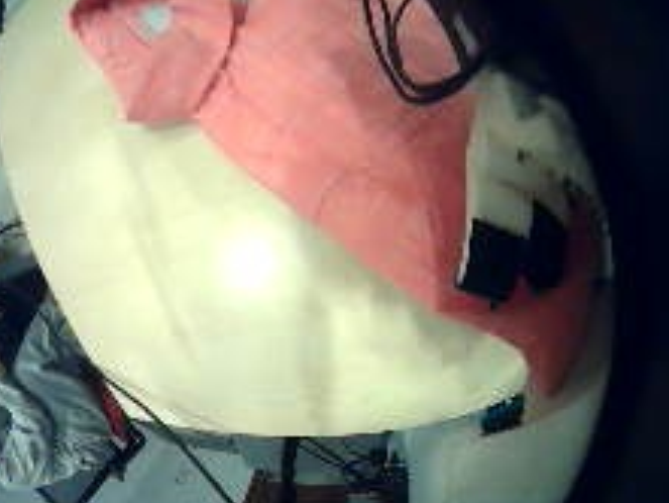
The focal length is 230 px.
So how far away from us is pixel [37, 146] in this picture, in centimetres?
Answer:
9.0
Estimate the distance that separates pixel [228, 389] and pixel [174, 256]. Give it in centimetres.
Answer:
13.4
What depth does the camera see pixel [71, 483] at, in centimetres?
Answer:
16.9
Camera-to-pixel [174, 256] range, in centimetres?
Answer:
13.7
